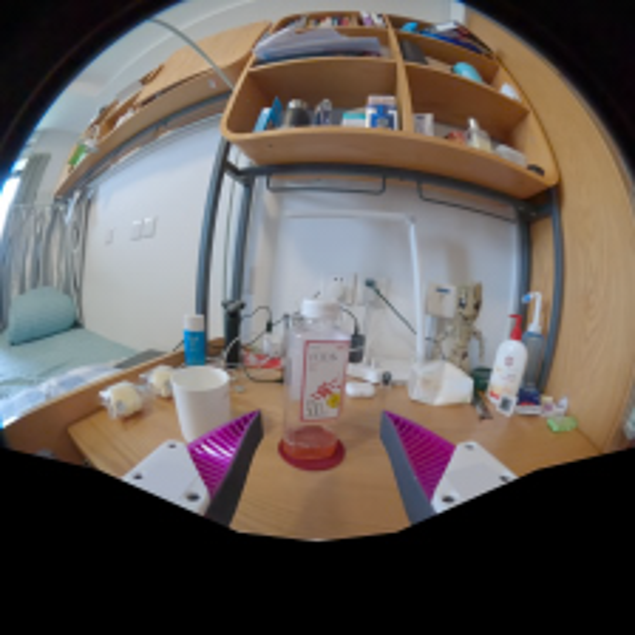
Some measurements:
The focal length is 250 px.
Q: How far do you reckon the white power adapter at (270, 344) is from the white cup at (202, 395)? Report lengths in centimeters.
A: 38.4
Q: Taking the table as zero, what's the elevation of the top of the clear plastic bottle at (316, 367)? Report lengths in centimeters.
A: 18.6
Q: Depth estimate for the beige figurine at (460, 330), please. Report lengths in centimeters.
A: 49.5
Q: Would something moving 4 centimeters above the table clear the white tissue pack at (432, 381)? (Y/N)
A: N
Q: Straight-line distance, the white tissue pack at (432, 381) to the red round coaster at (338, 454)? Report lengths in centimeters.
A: 25.3
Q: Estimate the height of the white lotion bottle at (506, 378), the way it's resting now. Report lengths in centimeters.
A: 12.9
